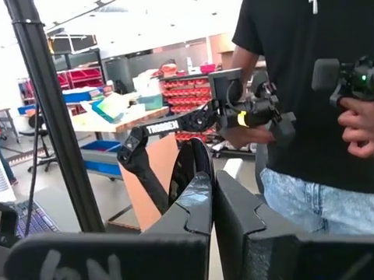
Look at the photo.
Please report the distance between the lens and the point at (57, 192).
123.6 cm
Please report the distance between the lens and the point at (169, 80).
354.6 cm
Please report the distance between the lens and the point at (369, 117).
35.5 cm
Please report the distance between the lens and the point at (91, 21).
508.8 cm
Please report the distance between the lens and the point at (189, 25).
487.7 cm
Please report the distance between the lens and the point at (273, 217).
6.6 cm
